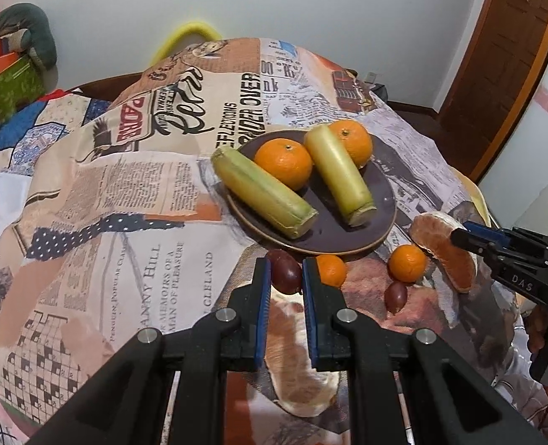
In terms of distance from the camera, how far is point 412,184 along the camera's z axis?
0.328m

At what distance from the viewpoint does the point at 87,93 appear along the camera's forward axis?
67.5 centimetres

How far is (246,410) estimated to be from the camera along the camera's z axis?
5.52 inches

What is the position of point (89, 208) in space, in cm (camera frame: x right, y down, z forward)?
(-20.5, -1.1, 23.2)

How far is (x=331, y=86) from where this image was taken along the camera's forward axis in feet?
1.764

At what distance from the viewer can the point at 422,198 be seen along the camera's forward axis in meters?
0.310

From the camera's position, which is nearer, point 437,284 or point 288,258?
point 288,258

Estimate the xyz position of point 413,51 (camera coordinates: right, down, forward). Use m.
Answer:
(1.078, -1.312, 1.454)

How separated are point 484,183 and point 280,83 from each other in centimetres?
132.8

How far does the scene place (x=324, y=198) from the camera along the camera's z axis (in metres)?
0.286

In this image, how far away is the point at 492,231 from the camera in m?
0.194

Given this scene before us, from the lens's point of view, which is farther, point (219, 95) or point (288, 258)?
point (219, 95)

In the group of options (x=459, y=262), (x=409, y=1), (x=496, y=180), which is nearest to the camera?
(x=459, y=262)

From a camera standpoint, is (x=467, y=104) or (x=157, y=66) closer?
(x=157, y=66)

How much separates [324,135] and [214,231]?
0.150 meters

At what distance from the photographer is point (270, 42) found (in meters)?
0.606

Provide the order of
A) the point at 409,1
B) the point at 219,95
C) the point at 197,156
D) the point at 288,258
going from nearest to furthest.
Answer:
1. the point at 288,258
2. the point at 197,156
3. the point at 219,95
4. the point at 409,1

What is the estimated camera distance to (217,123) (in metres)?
0.372

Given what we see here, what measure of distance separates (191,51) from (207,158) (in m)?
0.477

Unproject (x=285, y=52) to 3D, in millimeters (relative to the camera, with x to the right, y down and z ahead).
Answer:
(25, -463, 594)

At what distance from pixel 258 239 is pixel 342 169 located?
0.109m

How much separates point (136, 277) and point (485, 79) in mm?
2400

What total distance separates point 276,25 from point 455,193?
140.4 cm
